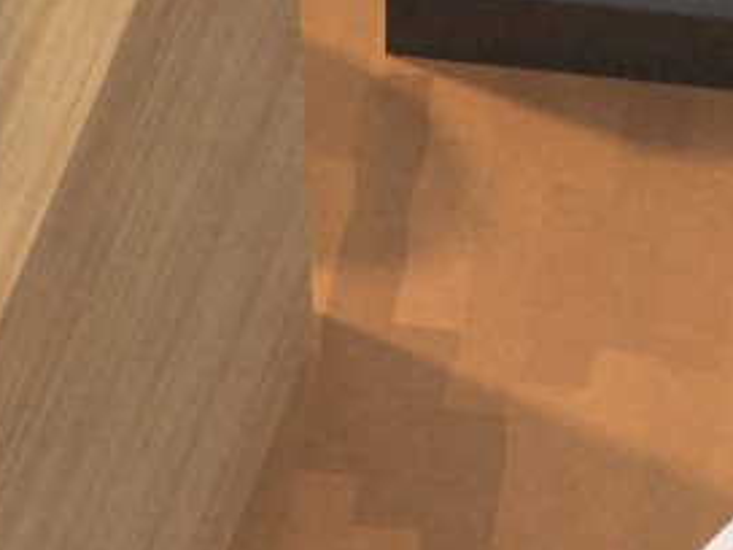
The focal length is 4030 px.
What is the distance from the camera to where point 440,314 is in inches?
47.44

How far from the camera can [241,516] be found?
1.180 meters

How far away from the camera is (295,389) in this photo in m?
1.196

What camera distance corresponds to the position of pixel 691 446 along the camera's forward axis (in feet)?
3.899

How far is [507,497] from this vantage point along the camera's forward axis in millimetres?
1182

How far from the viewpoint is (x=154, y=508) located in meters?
1.037
